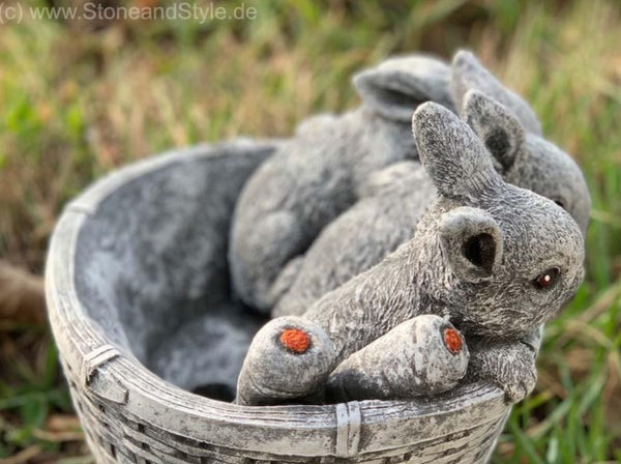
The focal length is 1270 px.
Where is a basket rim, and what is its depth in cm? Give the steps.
Location: (213, 412)
Edge pixels: (46, 279), (499, 418)
Span in pixels = sqrt((499 - 46)**2 + (418 - 279)**2) = 474 px
Actual span ~ 22.0 cm
Distance from the camera = focal length * actual span / span in pixels = 1270 * 22.0 / 474 = 58.9 cm
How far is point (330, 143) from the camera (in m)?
0.775
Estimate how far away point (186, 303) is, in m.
0.830
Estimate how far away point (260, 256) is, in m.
0.779
